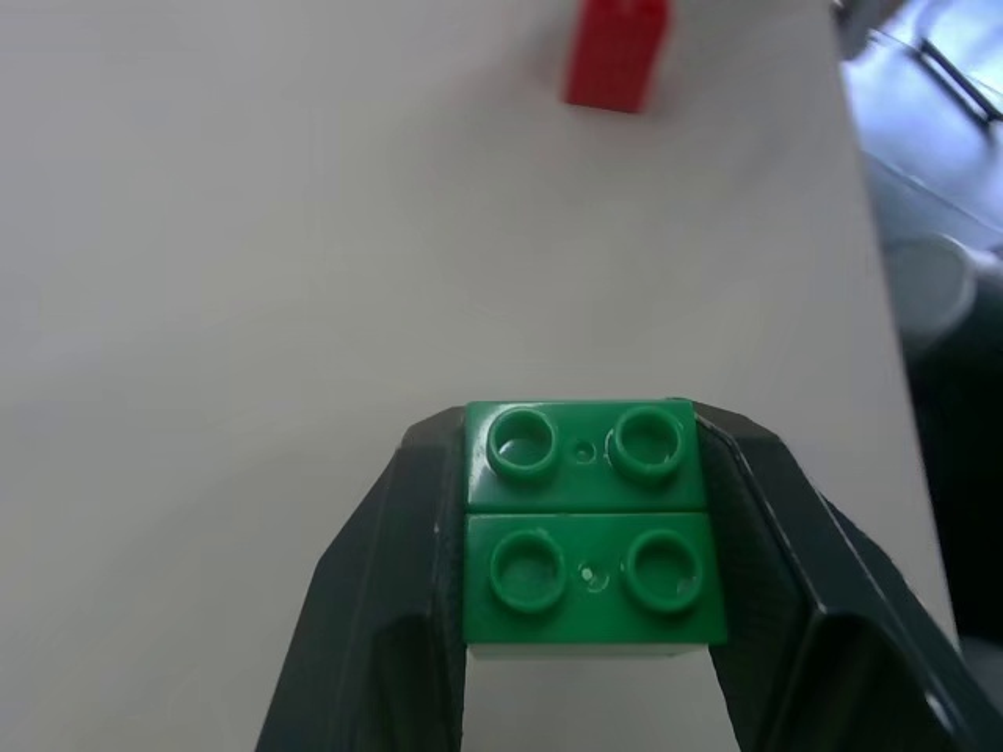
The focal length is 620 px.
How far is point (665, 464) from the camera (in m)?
0.08
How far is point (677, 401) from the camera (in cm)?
8.4
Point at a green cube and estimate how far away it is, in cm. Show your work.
Pixel: (618, 458)
Endpoints: (467, 459), (698, 455)
Span in pixels = √((698 - 467)² + (459 - 455)²) = 231 px
True span ≈ 3.1 cm
Distance = focal length · true span / span in pixels = 620 · 3.1 / 231 = 8.3 cm
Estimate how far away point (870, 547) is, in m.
0.06
